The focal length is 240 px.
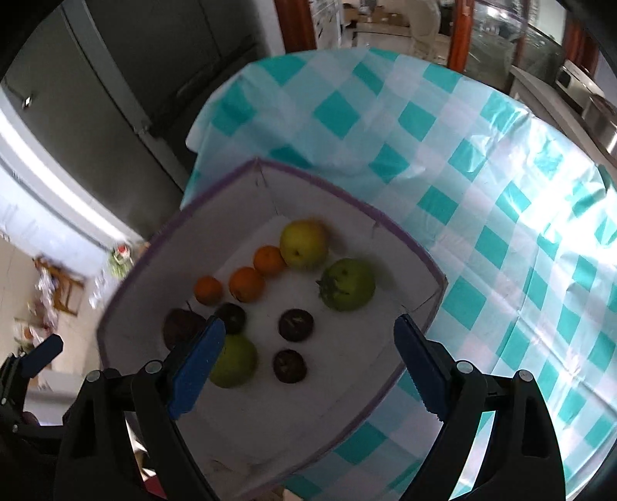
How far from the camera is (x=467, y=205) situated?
1.076 feet

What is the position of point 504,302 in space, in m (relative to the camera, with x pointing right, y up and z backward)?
(0.283, -0.069, -0.256)

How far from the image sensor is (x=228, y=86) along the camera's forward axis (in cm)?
21.8

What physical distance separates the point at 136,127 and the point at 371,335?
59.8 cm

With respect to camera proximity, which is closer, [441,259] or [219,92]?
[219,92]

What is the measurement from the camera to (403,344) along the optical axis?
9.5cm

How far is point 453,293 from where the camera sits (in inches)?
10.85

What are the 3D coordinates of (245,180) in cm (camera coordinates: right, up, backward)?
(-7.8, 8.9, -26.8)

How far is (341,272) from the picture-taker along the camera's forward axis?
0.244 m

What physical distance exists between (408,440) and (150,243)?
0.383 metres

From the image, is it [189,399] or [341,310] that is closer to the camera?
[189,399]

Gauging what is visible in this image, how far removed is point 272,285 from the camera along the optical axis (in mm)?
309

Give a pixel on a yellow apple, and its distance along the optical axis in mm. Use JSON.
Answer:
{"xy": [303, 243], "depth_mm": 267}

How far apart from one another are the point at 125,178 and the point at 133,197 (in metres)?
0.121

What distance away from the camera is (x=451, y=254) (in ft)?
0.980

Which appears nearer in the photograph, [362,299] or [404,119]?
[362,299]

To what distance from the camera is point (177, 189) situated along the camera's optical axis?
1.891 feet

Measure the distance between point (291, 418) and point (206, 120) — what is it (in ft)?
1.266
